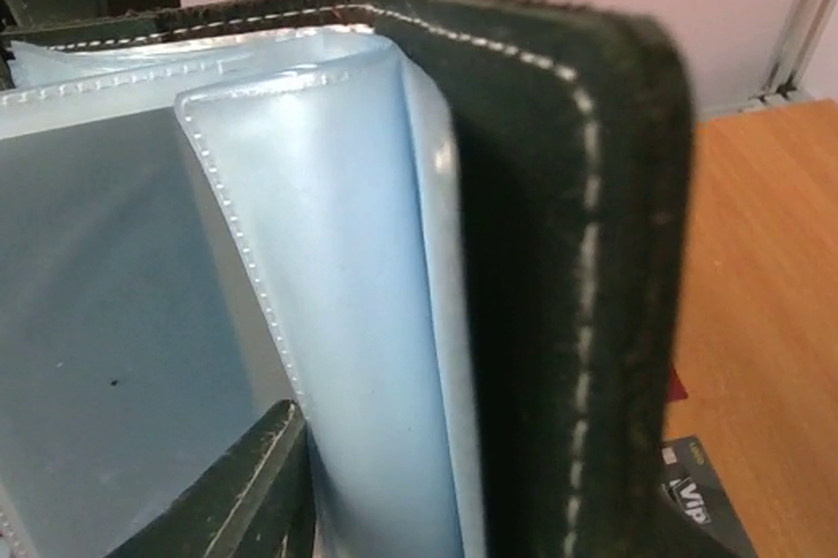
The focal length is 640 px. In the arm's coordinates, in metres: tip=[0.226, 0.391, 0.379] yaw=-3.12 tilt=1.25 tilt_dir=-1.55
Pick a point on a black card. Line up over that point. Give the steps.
Black card: at (691, 486)
Going straight down, the gripper lands at: (423, 432)
Error right in the image ≈ 0.180 m
Error up in the image ≈ 0.134 m, ignoring height (the point only appears below the landing spot because of the viewpoint)
Image right, in the arm's axes = (cos(yaw), sin(yaw)) = (cos(-3.12), sin(-3.12)) = (-1.000, -0.022)
Image up, in the arm's axes = (-sin(yaw), cos(yaw)) = (0.022, -1.000)
Move = error right × image right + error up × image up = 0.180 × (-1.000, -0.022) + 0.134 × (0.022, -1.000) = (-0.177, -0.138) m
Target = tip + move = (0.226, 0.391) + (-0.177, -0.138) = (0.049, 0.253) m
Distance to move = √((-0.177)² + (-0.138)²) = 0.224 m
Lined up before the move (within 0.02 m)? 0.224 ≥ 0.02, so no
